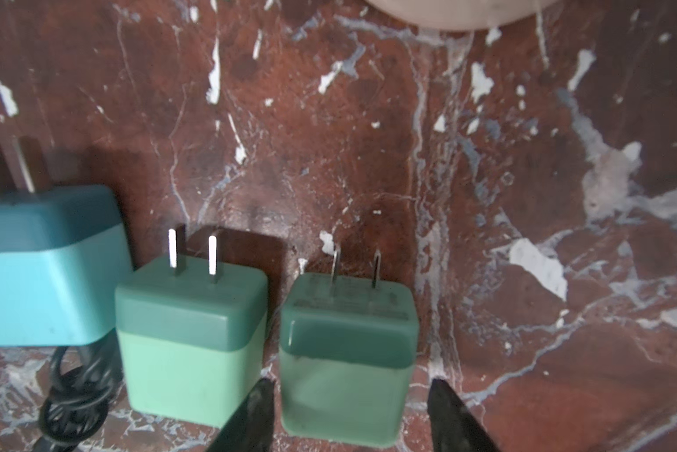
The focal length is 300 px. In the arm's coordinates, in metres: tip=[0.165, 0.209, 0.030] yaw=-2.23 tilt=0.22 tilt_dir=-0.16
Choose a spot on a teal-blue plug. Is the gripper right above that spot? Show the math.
Teal-blue plug: at (31, 267)
Where the gripper would land: (344, 393)
Error right in the image ≈ -0.090 m
Error up in the image ≈ 0.040 m
Image right, in the arm's axes = (cos(yaw), sin(yaw)) = (cos(-2.23), sin(-2.23)) = (-0.612, -0.790)
Image up, in the arm's axes = (-sin(yaw), cos(yaw)) = (0.790, -0.612)
Move = error right · image right + error up · image up = -0.090 · (-0.612, -0.790) + 0.040 · (0.790, -0.612) = (0.087, 0.047) m
Goal = tip + move = (0.165, 0.209) + (0.087, 0.047) = (0.252, 0.256) m
Length of the move = √(0.087² + 0.047²) = 0.099 m
Lined up (within 0.02 m)? 0.099 ≥ 0.02, so no
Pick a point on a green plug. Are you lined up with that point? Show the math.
Green plug: at (191, 345)
Where the gripper would land: (344, 393)
Error right in the image ≈ -0.045 m
Error up in the image ≈ 0.018 m
Image right, in the arm's axes = (cos(yaw), sin(yaw)) = (cos(-2.23), sin(-2.23)) = (-0.612, -0.790)
Image up, in the arm's axes = (-sin(yaw), cos(yaw)) = (0.790, -0.612)
Move = error right · image right + error up · image up = -0.045 · (-0.612, -0.790) + 0.018 · (0.790, -0.612) = (0.042, 0.025) m
Goal = tip + move = (0.165, 0.209) + (0.042, 0.025) = (0.207, 0.234) m
Length of the move = √(0.042² + 0.025²) = 0.049 m
Lined up (within 0.02 m)? 0.049 ≥ 0.02, so no
